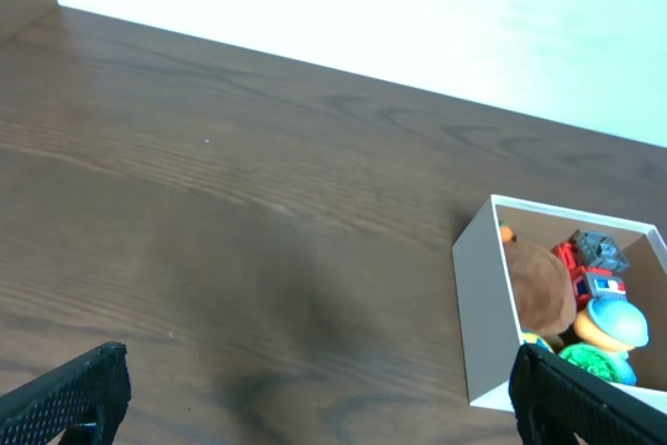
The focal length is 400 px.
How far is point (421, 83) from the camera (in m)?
0.70
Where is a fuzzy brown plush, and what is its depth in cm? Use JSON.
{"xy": [537, 271], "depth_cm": 38.3}
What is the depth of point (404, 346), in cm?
41.2
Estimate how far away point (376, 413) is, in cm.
36.8
